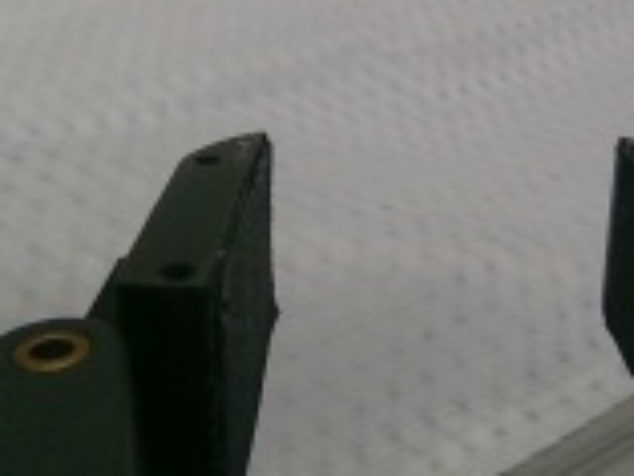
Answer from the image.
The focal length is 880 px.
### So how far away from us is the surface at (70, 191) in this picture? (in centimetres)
19.0 cm

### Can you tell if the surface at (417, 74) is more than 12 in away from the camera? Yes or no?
No

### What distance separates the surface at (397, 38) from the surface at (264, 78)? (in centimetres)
4.2 cm

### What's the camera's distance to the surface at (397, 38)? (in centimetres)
23.7 cm

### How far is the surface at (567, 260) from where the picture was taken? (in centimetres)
19.9 cm

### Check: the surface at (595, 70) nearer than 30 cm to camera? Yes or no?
Yes

